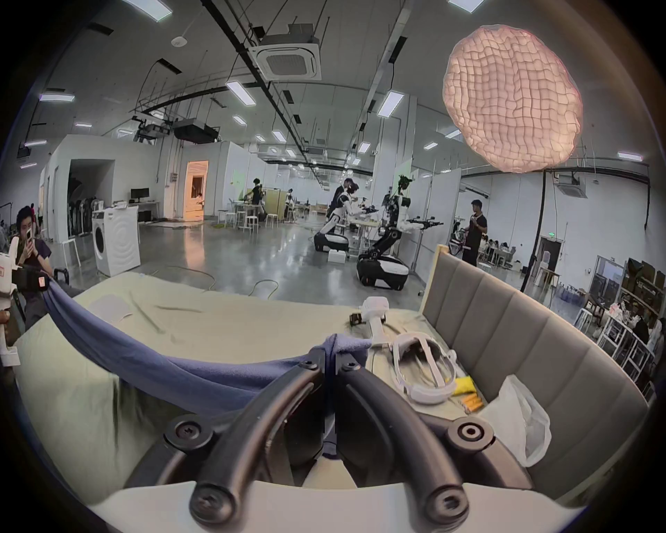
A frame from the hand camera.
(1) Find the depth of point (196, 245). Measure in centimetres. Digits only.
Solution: 325.7
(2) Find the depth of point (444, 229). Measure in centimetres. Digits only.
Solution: 237.6
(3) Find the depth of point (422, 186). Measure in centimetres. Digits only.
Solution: 320.1
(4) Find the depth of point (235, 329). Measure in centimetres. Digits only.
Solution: 66.5
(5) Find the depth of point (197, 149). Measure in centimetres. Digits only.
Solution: 511.2
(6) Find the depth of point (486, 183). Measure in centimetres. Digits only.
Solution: 579.7
